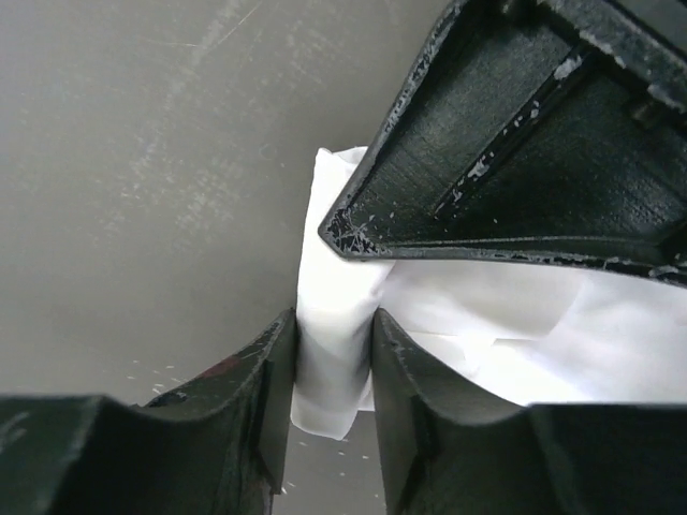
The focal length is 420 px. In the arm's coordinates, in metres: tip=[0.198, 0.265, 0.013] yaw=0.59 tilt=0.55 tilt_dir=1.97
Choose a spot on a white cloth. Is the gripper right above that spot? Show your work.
White cloth: at (535, 333)
Spot straight below the gripper: (332, 318)
Offset right in the picture ≈ 0.076 m
Offset up in the picture ≈ -0.009 m
Picture right, in the arm's axes = (cos(yaw), sin(yaw)) = (cos(0.59), sin(0.59)) = (0.831, 0.556)
Picture up, in the arm's axes = (-sin(yaw), cos(yaw)) = (-0.556, 0.831)
Move = offset right * picture right + offset up * picture up = 0.076 * (0.831, 0.556) + (-0.009) * (-0.556, 0.831) = (0.068, 0.035) m
New position = tip + move = (0.198, 0.265) + (0.068, 0.035) = (0.266, 0.300) m
Length of the move = sqrt(0.068^2 + 0.035^2) = 0.076 m
Lined up (within 0.02 m)? 0.076 >= 0.02, so no
